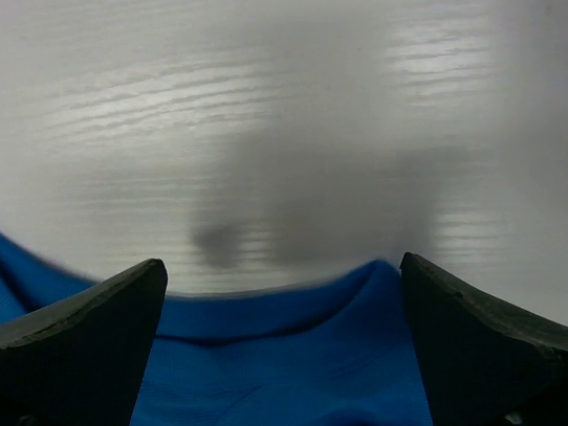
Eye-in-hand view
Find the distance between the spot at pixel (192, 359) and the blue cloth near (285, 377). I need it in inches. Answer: 1.6 inches
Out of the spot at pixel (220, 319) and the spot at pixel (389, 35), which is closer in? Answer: the spot at pixel (389, 35)
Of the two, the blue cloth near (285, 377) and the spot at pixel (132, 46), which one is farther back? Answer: the blue cloth near (285, 377)
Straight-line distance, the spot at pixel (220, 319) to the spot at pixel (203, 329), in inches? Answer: 0.4 inches
